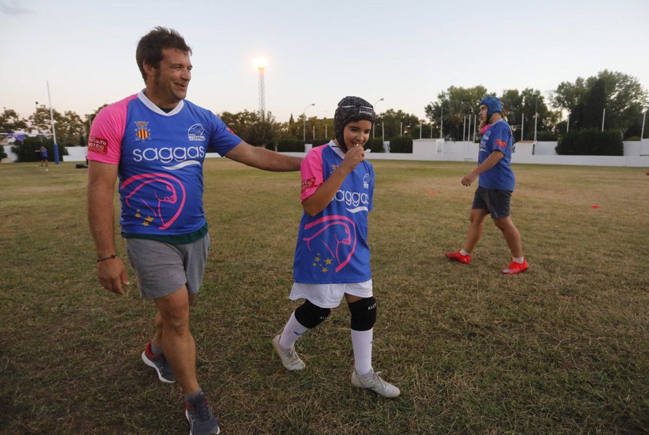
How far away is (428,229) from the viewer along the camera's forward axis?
7490 mm

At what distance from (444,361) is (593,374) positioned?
104 centimetres

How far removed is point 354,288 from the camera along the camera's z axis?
2482mm

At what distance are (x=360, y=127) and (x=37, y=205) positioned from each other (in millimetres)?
12100

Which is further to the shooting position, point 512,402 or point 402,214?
point 402,214

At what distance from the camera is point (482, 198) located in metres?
5.21

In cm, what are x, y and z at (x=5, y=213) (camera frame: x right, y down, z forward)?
(-805, -10, 991)

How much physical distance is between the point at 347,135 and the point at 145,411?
215 centimetres

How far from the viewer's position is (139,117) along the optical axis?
2126mm

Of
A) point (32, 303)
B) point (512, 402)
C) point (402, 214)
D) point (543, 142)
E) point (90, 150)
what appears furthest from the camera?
point (543, 142)

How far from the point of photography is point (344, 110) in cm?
234

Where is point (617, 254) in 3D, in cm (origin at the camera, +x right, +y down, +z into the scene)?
(435, 55, 577)

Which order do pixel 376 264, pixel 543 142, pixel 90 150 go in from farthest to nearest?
pixel 543 142 > pixel 376 264 > pixel 90 150

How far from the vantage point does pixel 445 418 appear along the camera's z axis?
7.76 feet

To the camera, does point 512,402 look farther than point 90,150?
Yes

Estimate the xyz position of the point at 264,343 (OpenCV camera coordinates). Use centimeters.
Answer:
(-50, 107, 330)

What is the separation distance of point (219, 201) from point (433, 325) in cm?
899

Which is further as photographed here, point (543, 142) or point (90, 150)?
point (543, 142)

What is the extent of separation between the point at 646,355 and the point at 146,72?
405 cm

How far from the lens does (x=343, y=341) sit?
131 inches

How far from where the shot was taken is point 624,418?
2.35 meters

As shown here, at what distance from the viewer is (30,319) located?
148 inches

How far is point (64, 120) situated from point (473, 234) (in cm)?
8476
